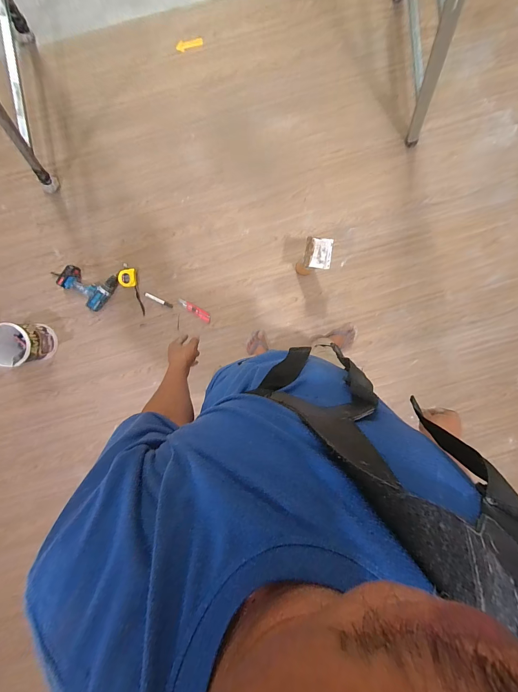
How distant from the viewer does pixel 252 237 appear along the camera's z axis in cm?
129.6

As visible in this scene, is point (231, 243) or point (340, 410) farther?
point (231, 243)

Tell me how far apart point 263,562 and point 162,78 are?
1.705 metres

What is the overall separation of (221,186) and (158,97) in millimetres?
453

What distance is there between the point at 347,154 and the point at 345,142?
48 millimetres

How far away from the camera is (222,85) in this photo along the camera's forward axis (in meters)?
1.241

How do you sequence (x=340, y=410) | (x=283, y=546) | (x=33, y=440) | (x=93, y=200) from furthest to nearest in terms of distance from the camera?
(x=33, y=440), (x=93, y=200), (x=340, y=410), (x=283, y=546)

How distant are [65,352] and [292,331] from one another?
1.038 metres

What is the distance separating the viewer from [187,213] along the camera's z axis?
1279 millimetres

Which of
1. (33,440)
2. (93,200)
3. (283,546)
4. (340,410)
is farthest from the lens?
(33,440)

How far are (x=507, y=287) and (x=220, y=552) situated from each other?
1.624m

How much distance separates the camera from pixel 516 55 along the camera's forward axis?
1162 millimetres

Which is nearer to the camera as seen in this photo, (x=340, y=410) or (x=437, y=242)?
(x=340, y=410)

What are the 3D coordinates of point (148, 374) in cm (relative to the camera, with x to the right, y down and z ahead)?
(-51.1, 13.1, 131.4)

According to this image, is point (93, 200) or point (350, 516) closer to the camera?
point (350, 516)

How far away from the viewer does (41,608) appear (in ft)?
0.580

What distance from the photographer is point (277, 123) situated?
48.79 inches

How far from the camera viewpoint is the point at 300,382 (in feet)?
1.225

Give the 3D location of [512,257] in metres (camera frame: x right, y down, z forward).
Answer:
(1.116, -0.390, 1.251)

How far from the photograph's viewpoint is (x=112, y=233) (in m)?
1.256

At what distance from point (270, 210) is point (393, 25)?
2.917 ft

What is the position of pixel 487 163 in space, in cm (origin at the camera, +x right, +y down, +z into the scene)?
(97.0, -77.6, 121.0)

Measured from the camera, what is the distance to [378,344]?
135.0 cm
